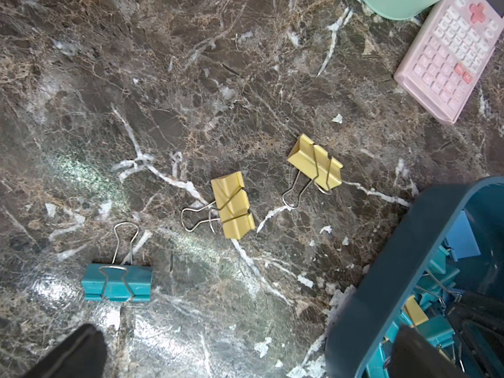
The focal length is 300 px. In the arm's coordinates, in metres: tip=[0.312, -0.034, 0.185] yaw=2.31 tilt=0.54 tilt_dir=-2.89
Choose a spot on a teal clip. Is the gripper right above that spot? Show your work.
Teal clip: at (117, 282)
Going straight down, the gripper lands at: (191, 235)
Error right in the image ~ -0.057 m
Error up in the image ~ -0.027 m
Image right, in the arm's axes = (cos(yaw), sin(yaw)) = (cos(2.31), sin(2.31)) = (-0.674, 0.739)
Image up, in the arm's axes = (-sin(yaw), cos(yaw)) = (-0.739, -0.674)
Move = error right * image right + error up * image up = -0.057 * (-0.674, 0.739) + (-0.027) * (-0.739, -0.674) = (0.058, -0.024) m
Target = tip + move = (0.312, -0.034) + (0.058, -0.024) = (0.370, -0.058) m
Distance to move = sqrt(0.058**2 + (-0.024)**2) = 0.063 m
Lined up (within 0.02 m)? 0.063 >= 0.02, so no
